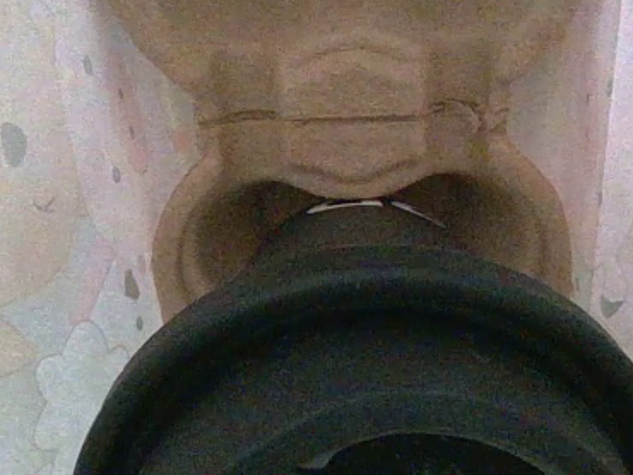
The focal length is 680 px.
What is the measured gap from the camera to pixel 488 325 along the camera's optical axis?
0.085m

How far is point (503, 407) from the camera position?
0.234ft

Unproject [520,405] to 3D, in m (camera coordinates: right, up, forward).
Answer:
(0.023, -0.019, 0.073)

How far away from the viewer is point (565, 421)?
0.075m

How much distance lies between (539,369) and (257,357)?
0.118 ft

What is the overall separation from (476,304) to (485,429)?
0.058ft

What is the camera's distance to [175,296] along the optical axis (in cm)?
17.0

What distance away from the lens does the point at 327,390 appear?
0.073m

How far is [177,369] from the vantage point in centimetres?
8.7

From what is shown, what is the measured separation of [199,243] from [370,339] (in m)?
0.097

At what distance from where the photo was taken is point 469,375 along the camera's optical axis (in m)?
0.075

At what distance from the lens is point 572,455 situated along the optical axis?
73mm

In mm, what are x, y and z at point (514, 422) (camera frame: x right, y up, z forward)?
(22, -20, 71)

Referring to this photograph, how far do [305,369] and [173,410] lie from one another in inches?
0.83

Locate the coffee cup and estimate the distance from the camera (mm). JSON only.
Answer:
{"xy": [373, 462], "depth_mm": 73}
